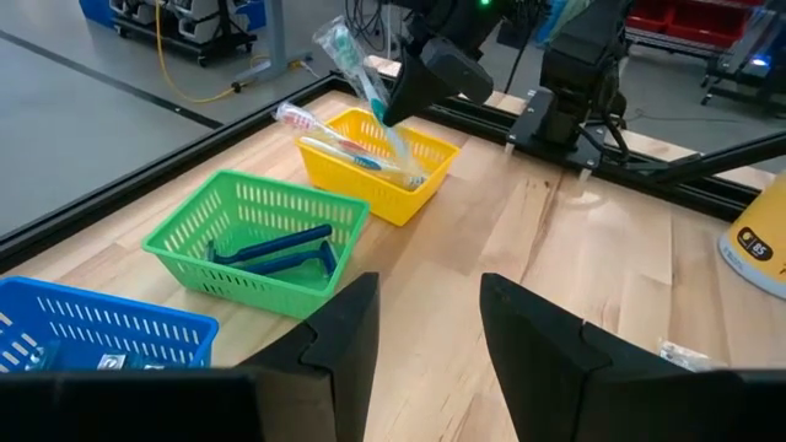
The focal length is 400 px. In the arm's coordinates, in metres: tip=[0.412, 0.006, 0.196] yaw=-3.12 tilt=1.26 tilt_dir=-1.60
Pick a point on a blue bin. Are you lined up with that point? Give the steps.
Blue bin: at (100, 324)
Spot straight below the gripper: below the image
Error right in the image: about -0.194 m
Error up in the image: about 0.097 m
Image right, in the arm's axes = (cos(yaw), sin(yaw)) = (cos(-3.12), sin(-3.12)) = (-1.000, -0.022)
Image up, in the arm's axes = (-sin(yaw), cos(yaw)) = (0.022, -1.000)
Move = error right * image right + error up * image up = -0.194 * (-1.000, -0.022) + 0.097 * (0.022, -1.000) = (0.196, -0.093) m
Goal = tip + move = (0.412, 0.006) + (0.196, -0.093) = (0.608, -0.087) m
Length of the move = sqrt(0.196^2 + (-0.093)^2) = 0.217 m
Lined up (within 0.02 m)? 0.217 >= 0.02, so no
